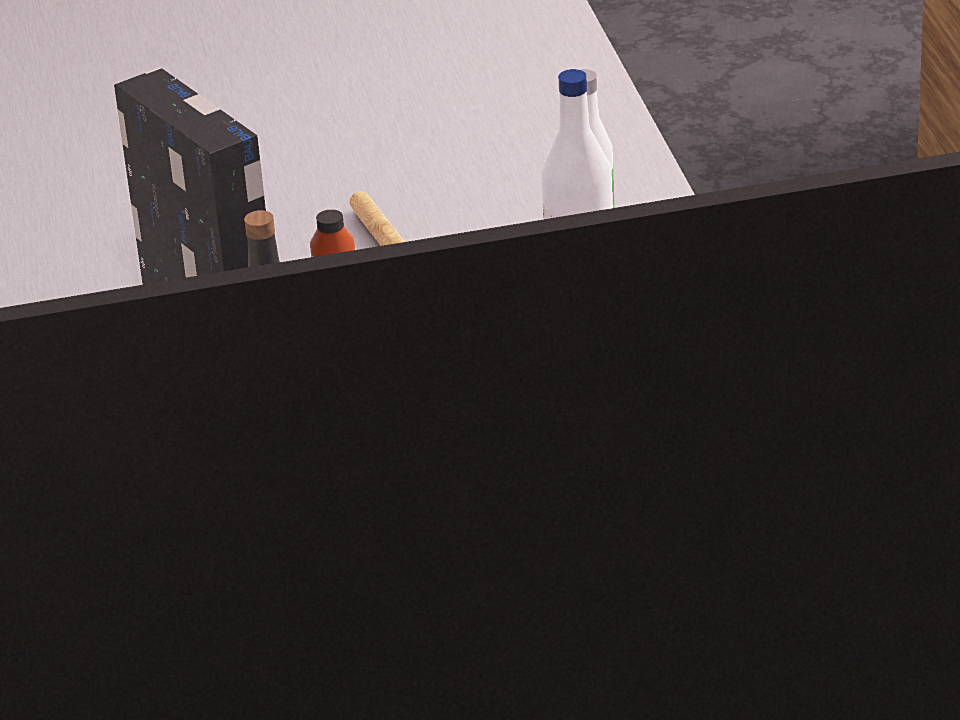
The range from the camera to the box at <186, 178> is 3.05 meters.
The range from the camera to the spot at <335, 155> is 3.54 meters.
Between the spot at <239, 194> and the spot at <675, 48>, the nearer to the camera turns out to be the spot at <239, 194>.
